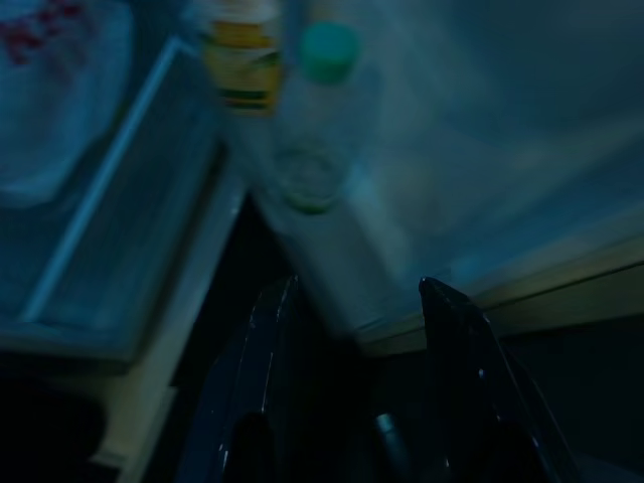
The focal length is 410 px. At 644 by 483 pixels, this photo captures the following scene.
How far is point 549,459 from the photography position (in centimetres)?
6.7

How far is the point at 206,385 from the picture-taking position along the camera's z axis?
0.234 ft

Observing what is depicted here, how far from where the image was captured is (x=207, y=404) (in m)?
0.069

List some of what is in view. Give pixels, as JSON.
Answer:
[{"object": "green cap", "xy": [329, 53]}, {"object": "yellow-labelled jar", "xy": [242, 59]}]

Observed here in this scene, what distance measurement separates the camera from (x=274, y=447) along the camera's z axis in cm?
6.6

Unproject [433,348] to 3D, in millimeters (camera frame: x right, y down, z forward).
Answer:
(24, 24, 92)

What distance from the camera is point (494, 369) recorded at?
0.229ft

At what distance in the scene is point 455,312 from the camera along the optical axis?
85 millimetres

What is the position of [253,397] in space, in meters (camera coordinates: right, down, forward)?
(-0.012, 0.026, 0.067)

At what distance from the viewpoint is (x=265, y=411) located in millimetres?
65

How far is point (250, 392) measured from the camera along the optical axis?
68mm
